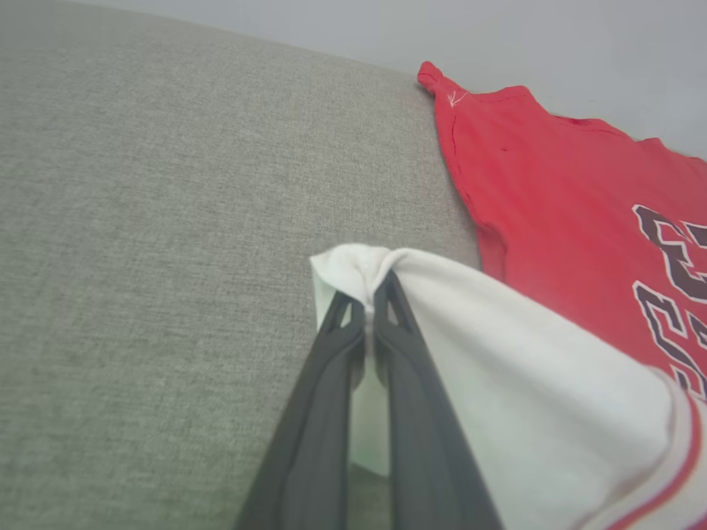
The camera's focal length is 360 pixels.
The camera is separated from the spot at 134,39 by 260 mm.
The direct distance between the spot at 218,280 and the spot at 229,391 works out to 43 mm.
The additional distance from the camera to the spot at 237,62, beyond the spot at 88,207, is 112 mm.
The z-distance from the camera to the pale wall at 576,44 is 465 mm.
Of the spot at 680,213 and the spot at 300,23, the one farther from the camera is the spot at 300,23.
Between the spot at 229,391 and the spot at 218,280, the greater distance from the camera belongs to the spot at 218,280.
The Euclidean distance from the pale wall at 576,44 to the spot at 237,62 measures 475 mm.
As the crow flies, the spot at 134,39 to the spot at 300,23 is 271 mm.
